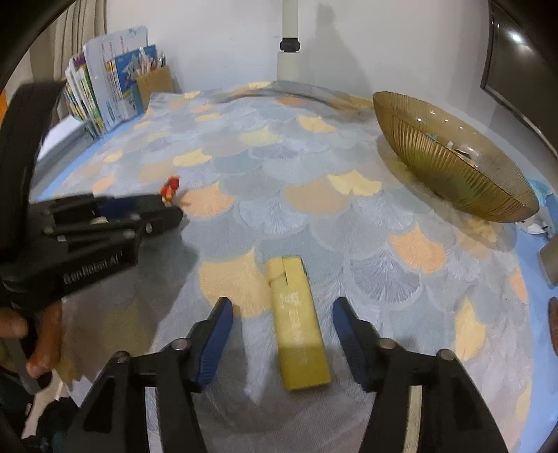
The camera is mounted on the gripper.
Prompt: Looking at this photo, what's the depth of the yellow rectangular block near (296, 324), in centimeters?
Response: 11.1 centimeters.

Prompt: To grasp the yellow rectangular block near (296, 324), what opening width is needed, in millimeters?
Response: 25 millimeters.

